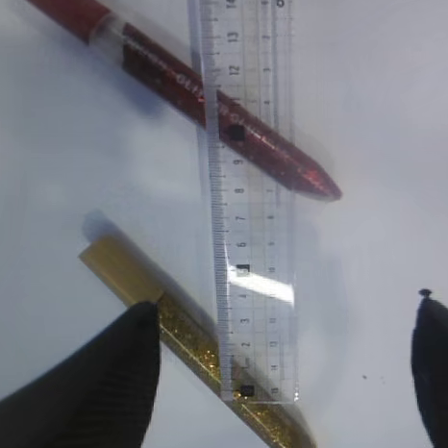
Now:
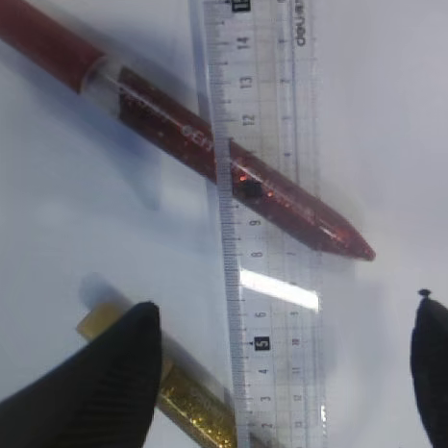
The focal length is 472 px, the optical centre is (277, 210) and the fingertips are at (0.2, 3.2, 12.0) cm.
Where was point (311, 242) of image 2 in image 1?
[287, 182]
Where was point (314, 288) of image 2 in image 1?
[289, 223]
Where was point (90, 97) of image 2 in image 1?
[98, 48]
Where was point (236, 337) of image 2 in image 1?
[220, 265]
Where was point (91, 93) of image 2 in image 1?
[99, 45]
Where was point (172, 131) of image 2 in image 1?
[168, 79]
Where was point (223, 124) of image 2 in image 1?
[212, 73]
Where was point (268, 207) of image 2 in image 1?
[250, 149]
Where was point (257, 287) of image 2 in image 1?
[239, 220]
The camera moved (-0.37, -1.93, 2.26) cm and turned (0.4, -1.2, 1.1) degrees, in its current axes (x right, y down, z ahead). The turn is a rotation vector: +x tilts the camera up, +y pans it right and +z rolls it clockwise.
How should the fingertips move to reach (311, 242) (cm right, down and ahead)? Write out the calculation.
In image 1: (287, 182)
Lens distortion: small
Corrected for the turn = (287, 182) rotated by (-0.4, 1.2, -1.1) degrees = (296, 185)
Parallax in y = 185 − 242 = -57 px
Pixels from centre = 185 − 210 = -25 px
Depth = (focal length × move down − pixels from centre × move ahead) / parallax = (472 × (-1.93) − (-25) × 2.26) / (-57) = (-910.96 − (-56.5)) / (-57) = -854.46 / (-57) = 15.0 cm
Right of the camera = (x − centre x) × depth / focal length = (311 − 277) × 15.0 / 472 = 1.1 cm
Down from the camera = (y − centre y) × depth / focal length = (242 − 210) × 15.0 / 472 = 1.0 cm
From the fingertips = (right, down, depth) − fingertips = (1.1, 1.0, 15.0) − (0.2, 3.2, 12.0) = (0.9, -2.2, 3.0) cm
Between the fingers? no
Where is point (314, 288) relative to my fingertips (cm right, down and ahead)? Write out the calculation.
In image 1: (289, 223)
Lens distortion: small
Corrected for the turn = (289, 223) rotated by (-0.4, 1.2, -1.1) degrees = (299, 226)
Parallax in y = 226 − 288 = -62 px
Pixels from centre = 226 − 210 = 16 px
Depth = (focal length × move down − pixels from centre × move ahead) / parallax = (472 × (-1.93) − 16 × 2.26) / (-62) = (-910.96 − 36.16) / (-62) = -947.12 / (-62) = 15.3 cm
Right of the camera = (x − centre x) × depth / focal length = (314 − 277) × 15.3 / 472 = 1.2 cm
Down from the camera = (y − centre y) × depth / focal length = (288 − 210) × 15.3 / 472 = 2.5 cm
From the fingertips = (right, down, depth) − fingertips = (1.2, 2.5, 15.3) − (0.2, 3.2, 12.0) = (1.0, -0.7, 3.3) cm
Between the fingers? no
